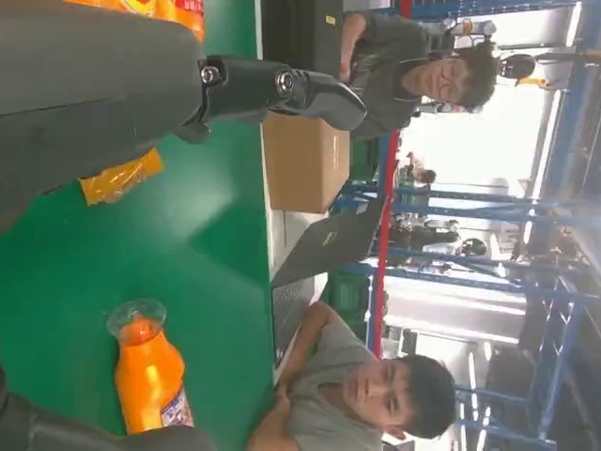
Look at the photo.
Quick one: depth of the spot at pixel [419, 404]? 84 cm
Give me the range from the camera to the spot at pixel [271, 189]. 83 cm
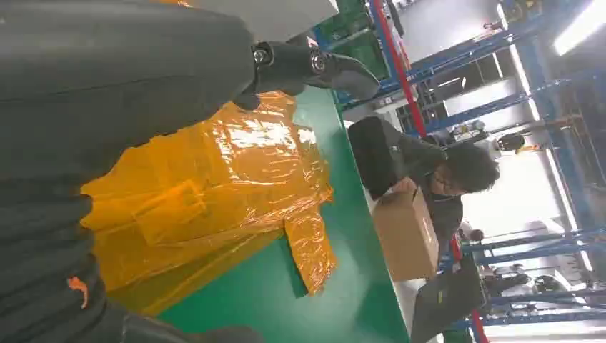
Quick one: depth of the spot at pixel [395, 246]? 84 cm
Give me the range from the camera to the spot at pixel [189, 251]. 28 cm
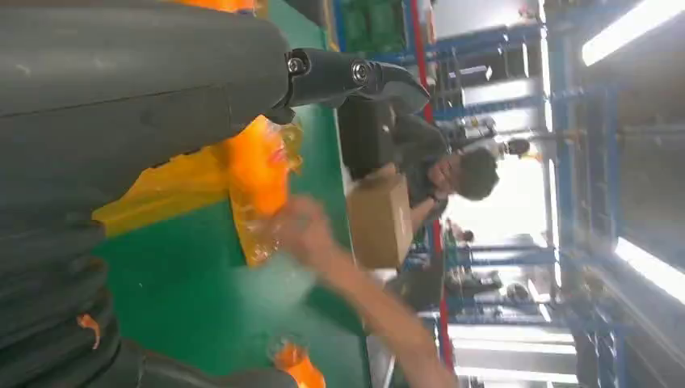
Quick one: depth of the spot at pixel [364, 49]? 256 cm
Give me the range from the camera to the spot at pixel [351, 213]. 90 cm
